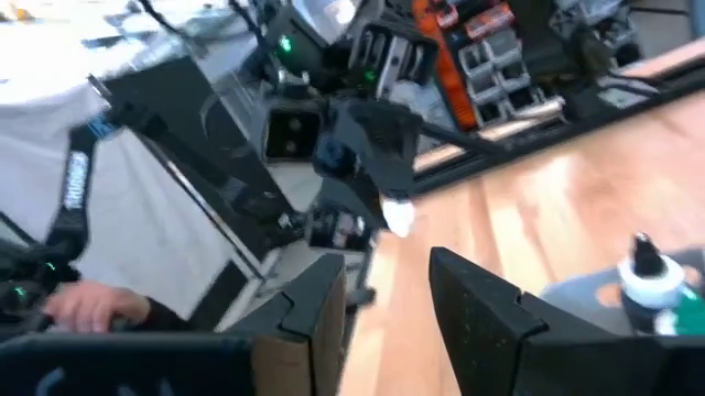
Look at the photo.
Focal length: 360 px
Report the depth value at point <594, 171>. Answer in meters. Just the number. 0.454
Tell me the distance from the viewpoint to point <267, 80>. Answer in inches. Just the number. 11.8
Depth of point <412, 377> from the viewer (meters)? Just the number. 0.339
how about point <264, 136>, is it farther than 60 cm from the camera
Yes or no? No.
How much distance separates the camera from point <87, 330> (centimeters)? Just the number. 49.6
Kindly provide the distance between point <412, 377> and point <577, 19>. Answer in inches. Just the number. 20.7
